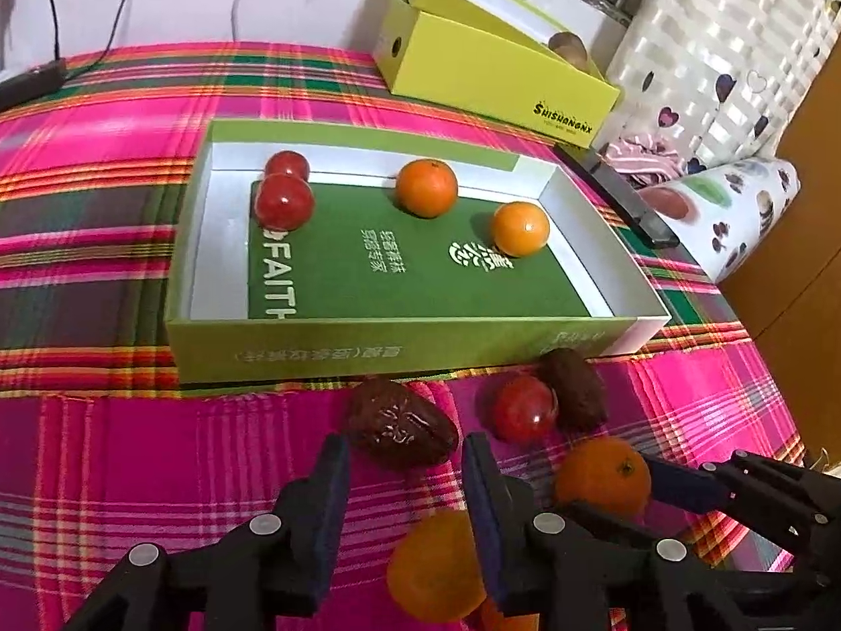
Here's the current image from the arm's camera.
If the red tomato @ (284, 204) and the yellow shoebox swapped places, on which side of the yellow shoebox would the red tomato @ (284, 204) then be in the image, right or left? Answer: right
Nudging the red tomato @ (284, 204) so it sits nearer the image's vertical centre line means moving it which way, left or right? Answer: right
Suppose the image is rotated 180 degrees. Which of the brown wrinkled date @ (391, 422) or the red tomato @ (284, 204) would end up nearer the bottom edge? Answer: the red tomato
